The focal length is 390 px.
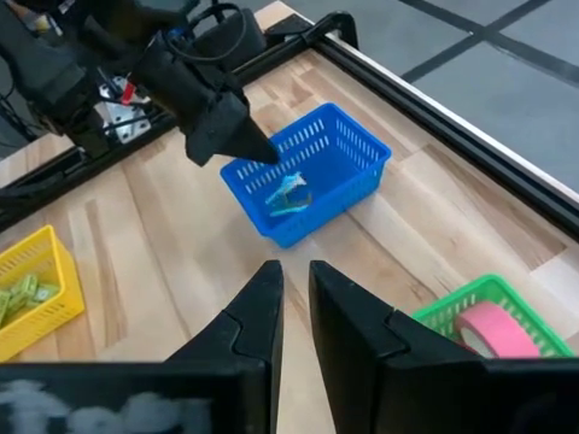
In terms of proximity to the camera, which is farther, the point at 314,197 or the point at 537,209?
the point at 314,197

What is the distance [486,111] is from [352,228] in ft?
4.90

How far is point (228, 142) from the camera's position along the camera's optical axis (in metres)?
0.37

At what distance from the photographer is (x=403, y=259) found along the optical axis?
39.1cm

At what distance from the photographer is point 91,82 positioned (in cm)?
50.9

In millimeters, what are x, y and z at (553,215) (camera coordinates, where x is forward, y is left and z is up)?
(375, -243, 2)

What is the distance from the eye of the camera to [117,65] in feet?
1.01

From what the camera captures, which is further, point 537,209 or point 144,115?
point 144,115

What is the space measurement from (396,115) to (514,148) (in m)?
1.24

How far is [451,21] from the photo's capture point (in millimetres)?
2022

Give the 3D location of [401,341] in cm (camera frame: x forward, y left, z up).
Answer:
(6.5, -1.8, -2.0)

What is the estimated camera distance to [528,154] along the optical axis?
148.4 cm

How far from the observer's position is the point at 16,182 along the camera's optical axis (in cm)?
59.2

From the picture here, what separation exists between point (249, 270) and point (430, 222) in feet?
0.64

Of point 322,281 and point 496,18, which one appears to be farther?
point 496,18

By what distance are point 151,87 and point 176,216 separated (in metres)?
0.21

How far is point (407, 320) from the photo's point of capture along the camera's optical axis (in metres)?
0.07

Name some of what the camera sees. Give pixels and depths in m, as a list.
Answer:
- pink-red tape roll [491, 326]: 0.280 m
